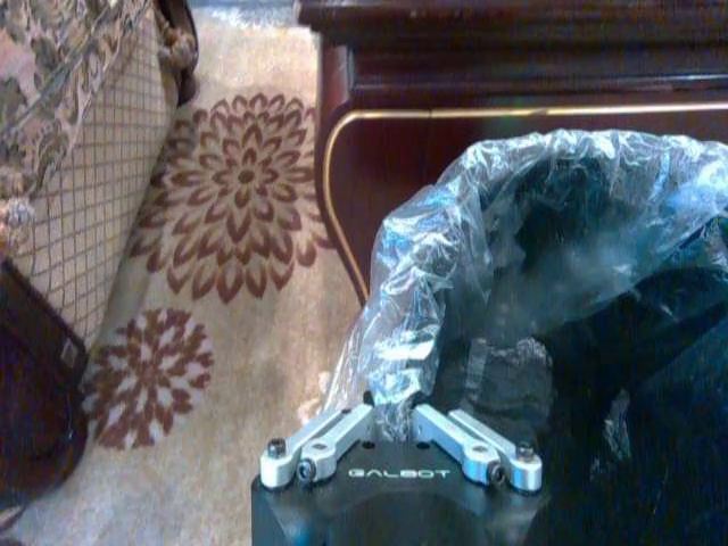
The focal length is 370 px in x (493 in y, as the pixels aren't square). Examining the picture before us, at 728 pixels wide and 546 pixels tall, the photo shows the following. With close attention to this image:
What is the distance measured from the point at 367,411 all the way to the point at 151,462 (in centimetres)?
59.7

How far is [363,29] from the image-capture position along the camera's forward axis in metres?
0.28

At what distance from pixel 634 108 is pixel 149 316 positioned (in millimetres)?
815

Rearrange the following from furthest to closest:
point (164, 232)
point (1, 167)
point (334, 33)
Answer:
1. point (164, 232)
2. point (1, 167)
3. point (334, 33)

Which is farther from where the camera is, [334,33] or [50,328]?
[50,328]

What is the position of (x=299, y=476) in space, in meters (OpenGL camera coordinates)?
(-0.024, -0.052, -0.128)

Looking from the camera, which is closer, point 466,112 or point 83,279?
point 466,112

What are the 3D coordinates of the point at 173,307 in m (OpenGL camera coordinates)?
(-0.396, -0.047, -0.750)

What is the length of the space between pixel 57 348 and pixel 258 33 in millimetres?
1049

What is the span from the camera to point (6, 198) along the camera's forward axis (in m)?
0.39

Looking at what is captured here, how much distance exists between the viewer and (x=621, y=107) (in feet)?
1.14

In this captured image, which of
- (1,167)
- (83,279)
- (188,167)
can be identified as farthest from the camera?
(188,167)

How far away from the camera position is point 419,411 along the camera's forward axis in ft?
0.50

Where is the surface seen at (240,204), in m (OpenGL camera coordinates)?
(-0.309, 0.133, -0.894)

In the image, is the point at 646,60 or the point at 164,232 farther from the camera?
the point at 164,232

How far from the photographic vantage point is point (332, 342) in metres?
0.72

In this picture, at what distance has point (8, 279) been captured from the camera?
1.560 feet

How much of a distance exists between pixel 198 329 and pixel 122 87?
39.2 cm

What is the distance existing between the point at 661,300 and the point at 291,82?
3.744ft

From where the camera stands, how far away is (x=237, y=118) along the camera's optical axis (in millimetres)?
1054

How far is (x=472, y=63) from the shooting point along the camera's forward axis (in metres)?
0.31

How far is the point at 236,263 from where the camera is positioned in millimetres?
809

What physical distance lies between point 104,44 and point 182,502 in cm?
54.3
